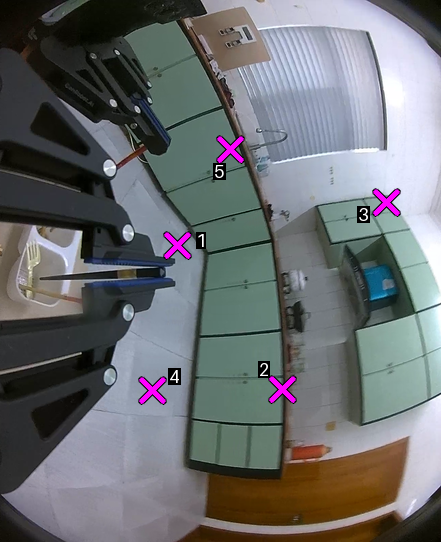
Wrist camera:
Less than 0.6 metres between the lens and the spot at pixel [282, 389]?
no

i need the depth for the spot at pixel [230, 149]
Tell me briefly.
Estimated at 1.29 metres.

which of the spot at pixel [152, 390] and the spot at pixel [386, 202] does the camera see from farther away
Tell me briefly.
The spot at pixel [386, 202], it's more distant.

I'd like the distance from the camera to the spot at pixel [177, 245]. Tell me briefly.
Close to 1.78 metres.

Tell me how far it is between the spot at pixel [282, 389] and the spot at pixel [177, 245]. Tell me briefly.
About 1.43 metres apart.

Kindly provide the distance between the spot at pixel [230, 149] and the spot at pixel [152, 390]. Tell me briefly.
My estimate is 1.70 metres.

